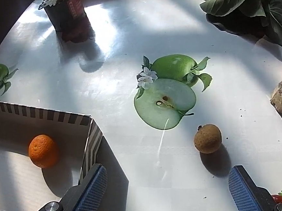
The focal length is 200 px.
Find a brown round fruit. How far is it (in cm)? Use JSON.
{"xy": [207, 138], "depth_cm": 15.7}
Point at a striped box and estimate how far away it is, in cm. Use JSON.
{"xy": [24, 115], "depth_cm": 16.3}
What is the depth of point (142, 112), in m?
0.192
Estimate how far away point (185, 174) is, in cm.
16.6
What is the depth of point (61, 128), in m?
0.171
